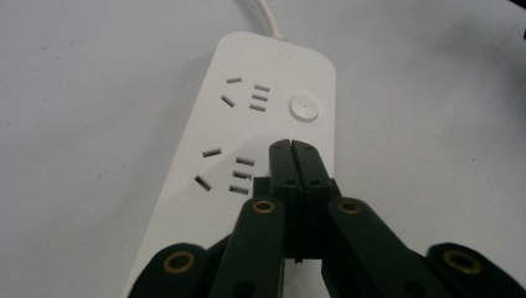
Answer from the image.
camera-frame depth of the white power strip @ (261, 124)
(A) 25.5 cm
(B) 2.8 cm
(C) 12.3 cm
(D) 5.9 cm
(C) 12.3 cm
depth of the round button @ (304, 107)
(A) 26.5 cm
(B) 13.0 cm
(B) 13.0 cm
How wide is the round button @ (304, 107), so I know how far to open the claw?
1.4 cm
